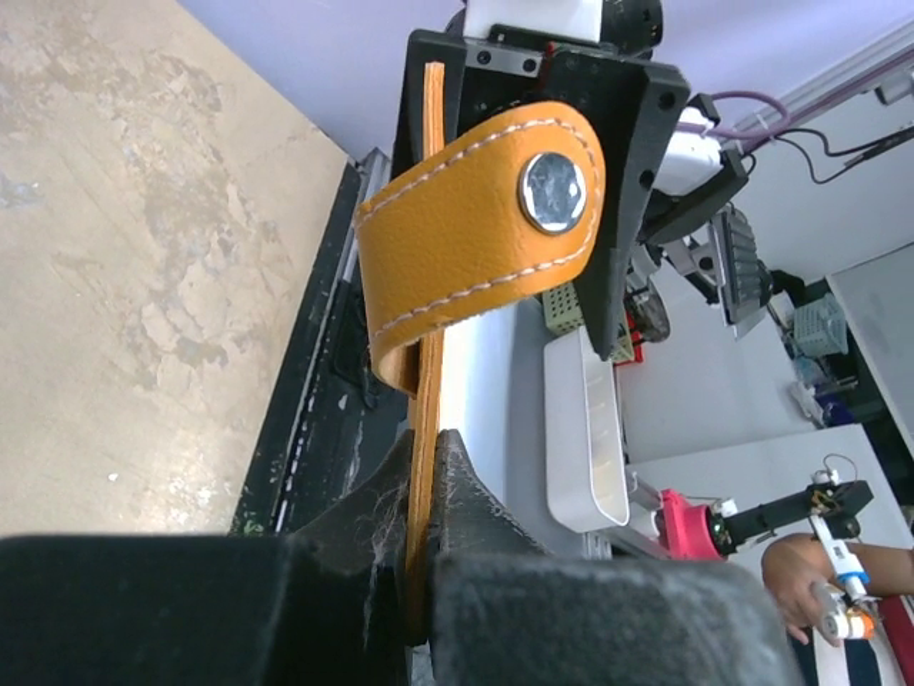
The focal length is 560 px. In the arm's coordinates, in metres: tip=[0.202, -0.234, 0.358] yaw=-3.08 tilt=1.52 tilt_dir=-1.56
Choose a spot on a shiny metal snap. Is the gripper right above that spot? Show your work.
Shiny metal snap: at (553, 186)
Where the gripper would land: (31, 630)
Error right in the image ≈ -0.043 m (as if seen from straight overhead; perspective puts the point's pixel right of the landing spot)
Error up in the image ≈ 0.002 m
Image right, in the arm's axes = (cos(yaw), sin(yaw)) = (cos(-3.08), sin(-3.08)) = (-0.998, -0.062)
Image up, in the arm's axes = (-sin(yaw), cos(yaw)) = (0.062, -0.998)
Move = error right × image right + error up × image up = -0.043 × (-0.998, -0.062) + 0.002 × (0.062, -0.998) = (0.043, 0.001) m
New position = tip + move = (0.202, -0.234) + (0.043, 0.001) = (0.245, -0.233) m
Length of the move = √(0.043² + 0.001²) = 0.043 m
Lined up (within 0.02 m)? 0.043 ≥ 0.02, so no
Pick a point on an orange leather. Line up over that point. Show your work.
Orange leather: at (452, 250)
Where the gripper would land: (31, 630)
Error right in the image ≈ -0.047 m (as if seen from straight overhead; perspective puts the point's pixel right of the landing spot)
Error up in the image ≈ -0.003 m
Image right, in the arm's axes = (cos(yaw), sin(yaw)) = (cos(-3.08), sin(-3.08)) = (-0.998, -0.062)
Image up, in the arm's axes = (-sin(yaw), cos(yaw)) = (0.062, -0.998)
Move = error right × image right + error up × image up = -0.047 × (-0.998, -0.062) + (-0.003) × (0.062, -0.998) = (0.047, 0.006) m
New position = tip + move = (0.202, -0.234) + (0.047, 0.006) = (0.249, -0.228) m
Length of the move = √(0.047² + 0.006²) = 0.047 m
Lined up to begin with (within 0.02 m)? 0.047 ≥ 0.02, so no
